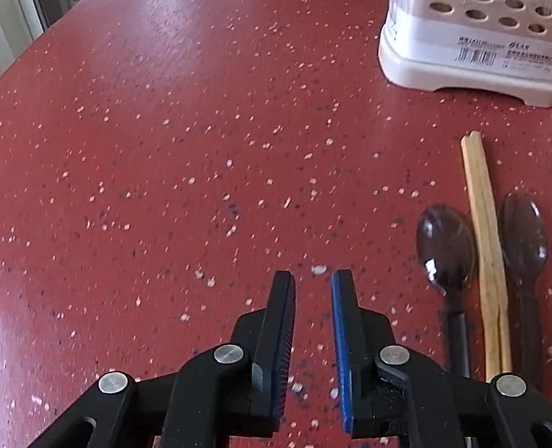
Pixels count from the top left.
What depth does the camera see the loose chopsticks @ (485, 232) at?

Close to 17.2 centimeters.

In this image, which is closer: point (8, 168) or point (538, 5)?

Point (538, 5) is closer.

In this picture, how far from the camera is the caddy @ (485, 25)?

The caddy @ (485, 25) sits about 19.2 centimeters away.

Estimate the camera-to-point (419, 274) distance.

It's 16.9 centimeters away.

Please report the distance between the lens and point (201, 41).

It's roughly 29.9 centimeters from the lens.

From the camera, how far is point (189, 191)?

I'd say 20.5 centimeters.

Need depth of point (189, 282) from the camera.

Roughly 17.5 centimeters.

